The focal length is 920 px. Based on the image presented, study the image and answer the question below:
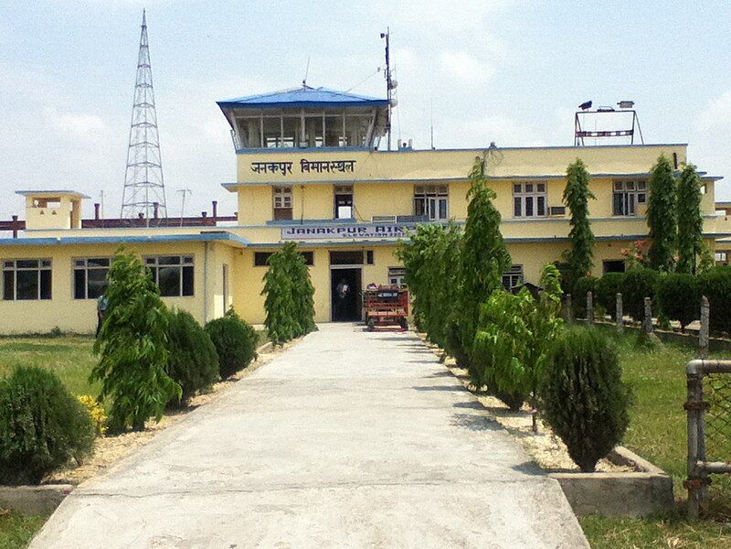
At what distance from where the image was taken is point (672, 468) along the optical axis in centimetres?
722

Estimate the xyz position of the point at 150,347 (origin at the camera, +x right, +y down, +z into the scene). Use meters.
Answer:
(-2.18, 0.74, 9.27)

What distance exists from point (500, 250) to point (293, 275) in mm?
14590

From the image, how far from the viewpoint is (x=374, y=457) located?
7422mm

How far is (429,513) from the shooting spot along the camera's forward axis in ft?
18.7

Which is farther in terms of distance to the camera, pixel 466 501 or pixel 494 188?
pixel 494 188

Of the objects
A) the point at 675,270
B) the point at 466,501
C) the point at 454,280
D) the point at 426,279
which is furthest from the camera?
the point at 675,270

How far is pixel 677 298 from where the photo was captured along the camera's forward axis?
20.4 m

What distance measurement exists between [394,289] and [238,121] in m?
11.6

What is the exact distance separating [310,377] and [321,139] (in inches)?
922

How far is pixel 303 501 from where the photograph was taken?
19.5 feet

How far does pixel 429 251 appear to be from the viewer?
2314 cm

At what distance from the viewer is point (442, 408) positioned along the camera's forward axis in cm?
1047

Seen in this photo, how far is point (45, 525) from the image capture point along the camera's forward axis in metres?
5.66

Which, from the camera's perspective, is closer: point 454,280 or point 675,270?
point 454,280

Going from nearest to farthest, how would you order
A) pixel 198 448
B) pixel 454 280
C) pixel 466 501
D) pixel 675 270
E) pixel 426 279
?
pixel 466 501 < pixel 198 448 < pixel 454 280 < pixel 426 279 < pixel 675 270

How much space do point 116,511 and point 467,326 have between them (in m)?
7.51

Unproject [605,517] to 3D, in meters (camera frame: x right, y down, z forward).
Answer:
(1.60, 1.62, 6.12)

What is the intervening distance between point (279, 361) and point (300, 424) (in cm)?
825

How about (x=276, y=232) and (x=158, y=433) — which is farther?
(x=276, y=232)

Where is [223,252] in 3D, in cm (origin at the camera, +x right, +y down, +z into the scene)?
(-470, -71, 3031)

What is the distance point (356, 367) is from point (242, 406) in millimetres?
5253

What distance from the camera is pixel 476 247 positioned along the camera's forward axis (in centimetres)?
1231
